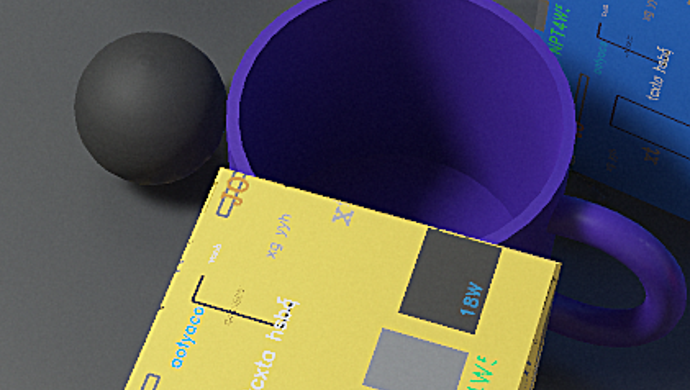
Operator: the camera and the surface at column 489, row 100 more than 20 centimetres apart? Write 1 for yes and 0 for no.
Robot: 1
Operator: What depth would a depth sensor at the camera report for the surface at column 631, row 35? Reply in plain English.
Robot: Maybe 46.2 centimetres.
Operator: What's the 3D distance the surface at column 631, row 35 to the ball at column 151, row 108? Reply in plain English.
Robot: roughly 12.9 centimetres
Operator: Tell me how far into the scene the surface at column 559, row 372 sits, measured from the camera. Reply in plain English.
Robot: About 48.9 centimetres from the camera.
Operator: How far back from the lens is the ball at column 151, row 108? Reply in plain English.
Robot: It's roughly 48.6 centimetres from the lens.
